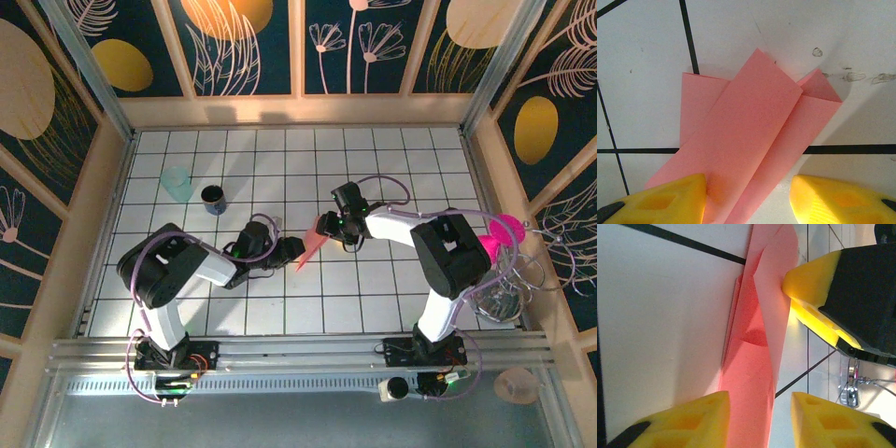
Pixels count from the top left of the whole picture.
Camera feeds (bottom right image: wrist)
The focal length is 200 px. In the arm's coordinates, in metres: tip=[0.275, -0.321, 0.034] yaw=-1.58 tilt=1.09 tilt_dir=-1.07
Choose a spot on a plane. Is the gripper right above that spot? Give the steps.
Plane: at (757, 332)
Where the gripper would land: (718, 391)
Offset right in the image ≈ 0.022 m
Offset up in the image ≈ 0.031 m
Image right, in the arm's axes = (cos(yaw), sin(yaw)) = (cos(-1.58), sin(-1.58)) = (-0.009, -1.000)
Image up, in the arm's axes = (-sin(yaw), cos(yaw)) = (1.000, -0.009)
Move = offset right * image right + offset up * image up = 0.022 * (-0.009, -1.000) + 0.031 * (1.000, -0.009) = (0.031, -0.022) m
Goal = tip + move = (0.275, -0.321) + (0.031, -0.022) = (0.306, -0.343) m
Length of the move = sqrt(0.031^2 + (-0.022)^2) = 0.038 m
Lined up (within 0.02 m)? 0.038 >= 0.02, so no
